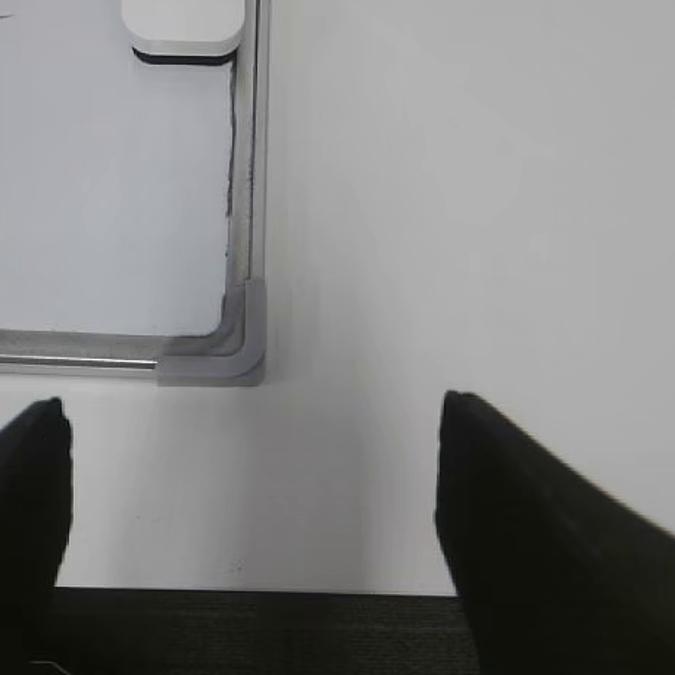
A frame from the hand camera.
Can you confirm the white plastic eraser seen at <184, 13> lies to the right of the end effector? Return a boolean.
False
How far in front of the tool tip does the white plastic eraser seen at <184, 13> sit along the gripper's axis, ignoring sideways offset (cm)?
29.3
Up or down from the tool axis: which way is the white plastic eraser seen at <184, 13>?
up
